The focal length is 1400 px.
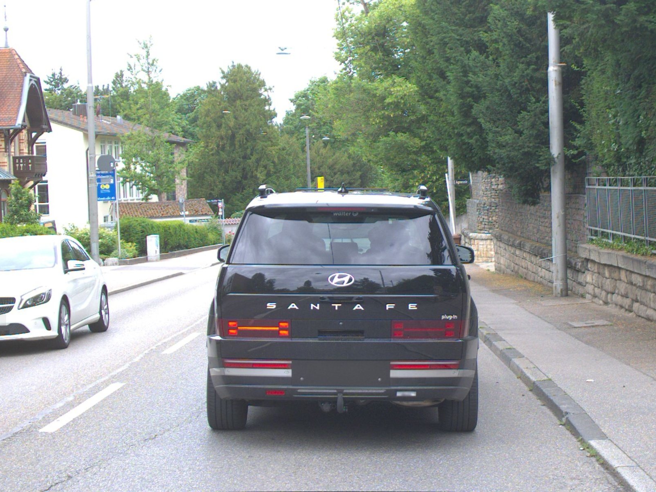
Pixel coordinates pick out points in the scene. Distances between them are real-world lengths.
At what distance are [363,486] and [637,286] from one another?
1167 cm

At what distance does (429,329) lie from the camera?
887 centimetres

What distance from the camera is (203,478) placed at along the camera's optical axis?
8384mm

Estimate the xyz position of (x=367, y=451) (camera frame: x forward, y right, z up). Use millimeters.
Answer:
(9356, 263, -1359)

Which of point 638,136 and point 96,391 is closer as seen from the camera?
point 96,391

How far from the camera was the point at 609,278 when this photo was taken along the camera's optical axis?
21112 mm

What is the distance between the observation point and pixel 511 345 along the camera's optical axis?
16.3 metres

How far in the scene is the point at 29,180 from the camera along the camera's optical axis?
241 ft

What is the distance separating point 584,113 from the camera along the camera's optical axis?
23858 millimetres

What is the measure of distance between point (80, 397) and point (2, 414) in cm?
108

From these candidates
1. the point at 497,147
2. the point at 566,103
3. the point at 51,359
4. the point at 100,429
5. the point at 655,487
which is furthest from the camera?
the point at 497,147

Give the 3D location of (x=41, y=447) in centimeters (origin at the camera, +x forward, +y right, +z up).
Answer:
(932, -190, -133)

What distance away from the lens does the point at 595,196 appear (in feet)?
80.0

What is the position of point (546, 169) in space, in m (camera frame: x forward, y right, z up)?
(24.94, 3.88, 1.35)

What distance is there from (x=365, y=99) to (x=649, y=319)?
4042 cm

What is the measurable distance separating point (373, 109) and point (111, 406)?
5009 cm

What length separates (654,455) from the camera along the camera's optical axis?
8.92m

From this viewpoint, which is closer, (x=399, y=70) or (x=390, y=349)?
(x=390, y=349)

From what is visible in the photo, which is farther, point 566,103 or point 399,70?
point 399,70

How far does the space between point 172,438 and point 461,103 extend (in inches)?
789

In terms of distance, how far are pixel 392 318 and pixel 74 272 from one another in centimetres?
993

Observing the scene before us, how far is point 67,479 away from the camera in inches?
330

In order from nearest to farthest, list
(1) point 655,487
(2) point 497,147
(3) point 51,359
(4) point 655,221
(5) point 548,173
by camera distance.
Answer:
1. (1) point 655,487
2. (3) point 51,359
3. (4) point 655,221
4. (5) point 548,173
5. (2) point 497,147
